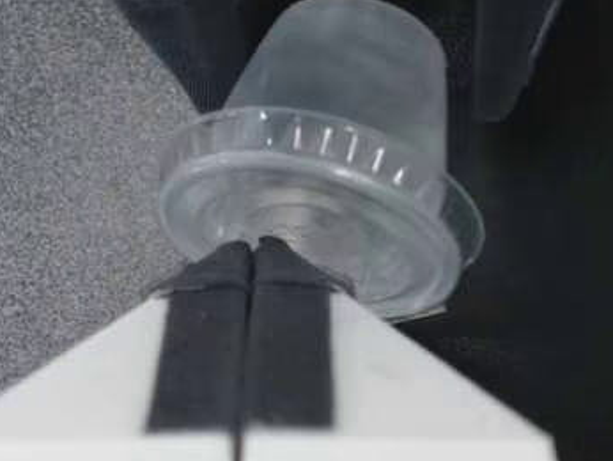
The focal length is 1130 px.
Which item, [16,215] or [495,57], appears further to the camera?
[16,215]

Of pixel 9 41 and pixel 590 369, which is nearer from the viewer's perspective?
pixel 590 369

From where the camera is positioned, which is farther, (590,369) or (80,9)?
(80,9)

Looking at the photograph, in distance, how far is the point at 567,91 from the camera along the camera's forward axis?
18.0 centimetres

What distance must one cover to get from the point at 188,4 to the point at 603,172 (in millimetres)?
69

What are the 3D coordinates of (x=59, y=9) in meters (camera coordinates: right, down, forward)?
(-0.047, -0.042, 0.213)

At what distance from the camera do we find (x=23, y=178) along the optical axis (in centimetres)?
20.7

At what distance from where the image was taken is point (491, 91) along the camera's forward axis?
157mm

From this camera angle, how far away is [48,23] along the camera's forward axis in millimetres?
213

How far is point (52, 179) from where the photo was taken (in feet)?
0.67

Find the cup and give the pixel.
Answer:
[342,107]

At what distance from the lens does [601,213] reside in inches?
6.86

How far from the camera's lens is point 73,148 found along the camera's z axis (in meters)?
0.20

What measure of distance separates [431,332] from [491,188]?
0.03 m

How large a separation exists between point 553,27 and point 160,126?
0.226 ft

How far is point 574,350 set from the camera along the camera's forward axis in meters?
0.17

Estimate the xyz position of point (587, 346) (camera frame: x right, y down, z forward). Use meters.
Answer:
(0.042, 0.017, 0.170)

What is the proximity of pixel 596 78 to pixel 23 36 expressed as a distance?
4.15 inches
